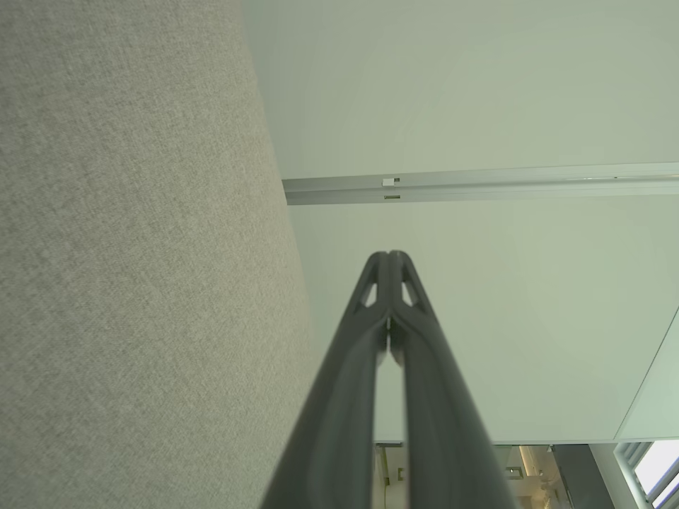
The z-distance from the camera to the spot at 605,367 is 33.5 inches.
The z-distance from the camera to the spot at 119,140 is 7.0 inches.
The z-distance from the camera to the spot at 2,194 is 5.0 inches.
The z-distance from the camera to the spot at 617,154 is 21.9 inches.
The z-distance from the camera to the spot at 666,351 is 30.8 inches.
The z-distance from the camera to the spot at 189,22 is 9.2 inches.
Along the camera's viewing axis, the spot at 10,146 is 5.1 inches out.
